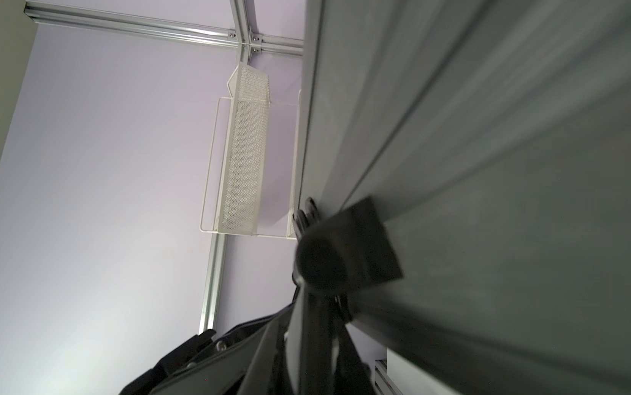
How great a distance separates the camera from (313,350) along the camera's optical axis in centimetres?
6.8

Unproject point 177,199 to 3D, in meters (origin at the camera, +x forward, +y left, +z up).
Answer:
(0.616, 0.340, -0.004)

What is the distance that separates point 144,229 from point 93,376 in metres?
0.31

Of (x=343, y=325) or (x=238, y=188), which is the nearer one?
(x=343, y=325)

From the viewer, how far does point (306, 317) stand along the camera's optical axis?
0.243 ft

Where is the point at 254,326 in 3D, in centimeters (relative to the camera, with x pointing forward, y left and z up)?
(17.0, 4.1, -7.9)

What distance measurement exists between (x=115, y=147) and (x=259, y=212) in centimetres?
39.2

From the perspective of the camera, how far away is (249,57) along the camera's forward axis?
68.8cm

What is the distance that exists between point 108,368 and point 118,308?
115 mm

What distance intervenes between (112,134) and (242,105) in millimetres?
353

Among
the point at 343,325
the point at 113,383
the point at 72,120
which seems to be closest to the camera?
the point at 343,325

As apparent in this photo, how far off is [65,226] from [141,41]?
0.48m

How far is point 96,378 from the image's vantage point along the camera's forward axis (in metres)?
0.54

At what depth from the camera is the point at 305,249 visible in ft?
0.26

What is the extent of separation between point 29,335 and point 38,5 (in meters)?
0.75

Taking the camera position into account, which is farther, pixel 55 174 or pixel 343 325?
pixel 55 174

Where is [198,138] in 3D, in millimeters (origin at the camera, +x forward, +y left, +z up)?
(642, 301, 141)

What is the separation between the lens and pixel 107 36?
25.56 inches

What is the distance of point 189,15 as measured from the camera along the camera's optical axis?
2.092 ft

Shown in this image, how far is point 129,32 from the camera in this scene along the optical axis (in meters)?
0.65

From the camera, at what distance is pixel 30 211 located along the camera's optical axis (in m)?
0.57

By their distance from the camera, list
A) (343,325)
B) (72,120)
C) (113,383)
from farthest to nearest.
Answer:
(72,120)
(113,383)
(343,325)
